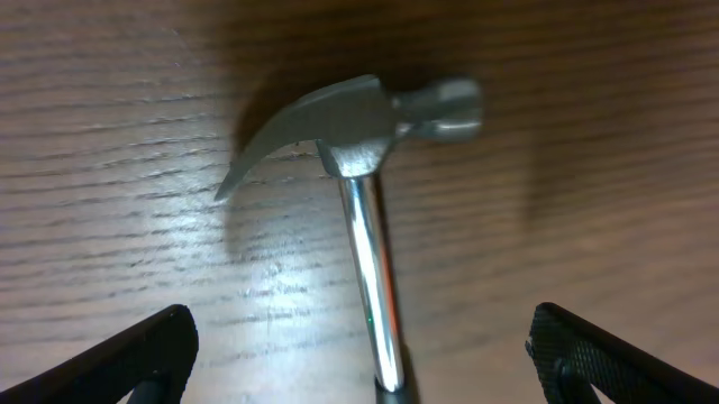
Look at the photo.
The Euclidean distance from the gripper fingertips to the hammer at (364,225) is 3.0 cm.
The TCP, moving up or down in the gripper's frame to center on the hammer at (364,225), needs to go 2.0 cm up.
